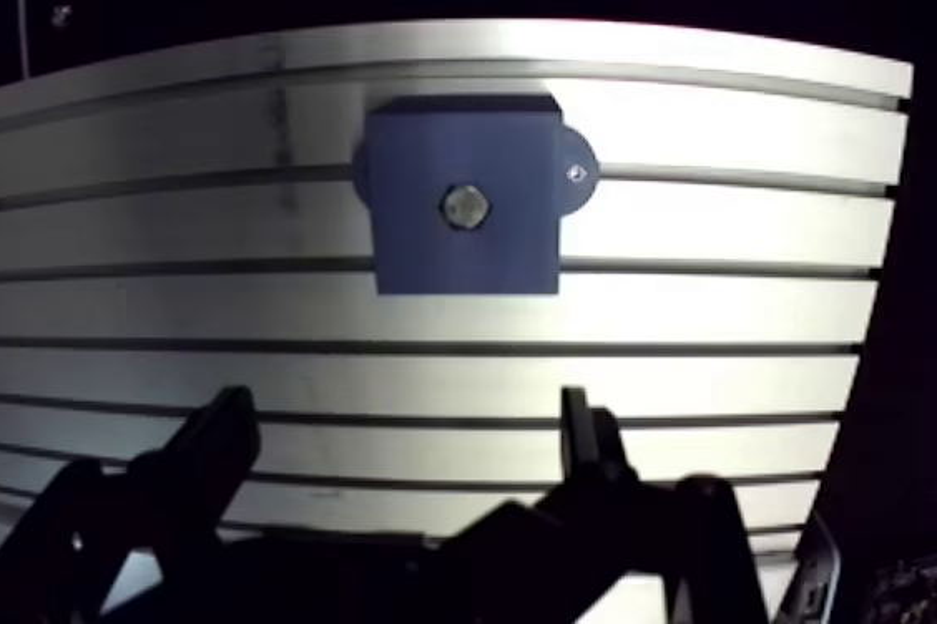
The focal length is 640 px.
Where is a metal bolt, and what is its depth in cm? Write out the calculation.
Position in the image: (464, 204)
Endpoints: (448, 190), (481, 223)
Size in pixels = √((481 - 448)² + (223 - 190)²) = 47 px
Actual size ≈ 1.8 cm
Depth = focal length · actual size / size in pixels = 640 · 1.8 / 47 = 24.5 cm
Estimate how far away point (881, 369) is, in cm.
148.6
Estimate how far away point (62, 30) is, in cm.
26.0
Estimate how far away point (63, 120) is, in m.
0.282
